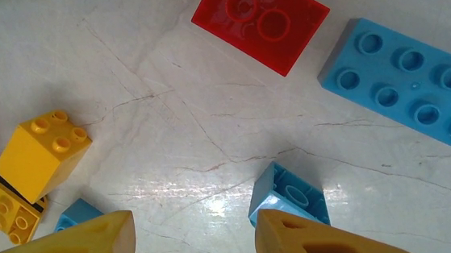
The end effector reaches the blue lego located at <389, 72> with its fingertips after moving 7.9 cm right, 2.9 cm up and 5.2 cm forward.
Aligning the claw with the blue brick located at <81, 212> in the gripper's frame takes 7.1 cm left and 7.7 cm down.
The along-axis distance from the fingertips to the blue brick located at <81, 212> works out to 8.4 cm.
